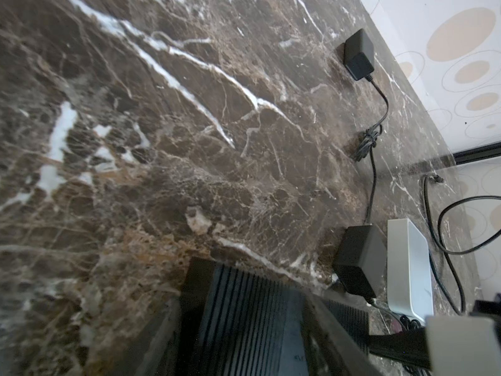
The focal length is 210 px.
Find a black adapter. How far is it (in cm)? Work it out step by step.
Pixel: (361, 257)
Edges: (337, 251), (385, 267)
Size in the image = sqrt((385 - 337)^2 + (267 - 251)^2) = 51 px
Real size ≈ 4.4 cm
Distance = focal length * real size / size in the image = 210 * 4.4 / 51 = 18.1 cm
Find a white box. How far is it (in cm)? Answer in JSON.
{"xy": [408, 266], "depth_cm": 23.6}
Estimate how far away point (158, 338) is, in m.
0.070
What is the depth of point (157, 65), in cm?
12.5
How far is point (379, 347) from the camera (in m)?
0.152
